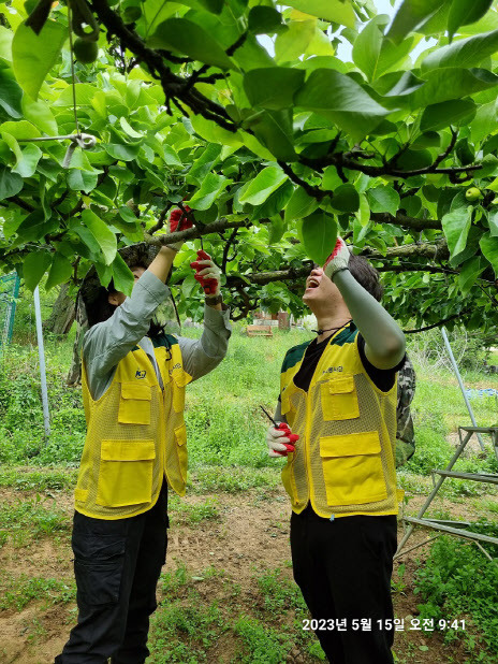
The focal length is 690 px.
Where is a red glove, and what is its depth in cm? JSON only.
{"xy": [206, 273], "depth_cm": 256.8}
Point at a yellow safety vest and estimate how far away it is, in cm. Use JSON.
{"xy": [340, 433], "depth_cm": 217.1}
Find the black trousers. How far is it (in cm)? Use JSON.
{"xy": [347, 582], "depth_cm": 204.9}
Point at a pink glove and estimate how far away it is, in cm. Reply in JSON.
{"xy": [337, 259], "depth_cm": 204.1}
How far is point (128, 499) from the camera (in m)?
2.29
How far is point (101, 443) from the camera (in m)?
2.32
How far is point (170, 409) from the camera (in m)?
2.54
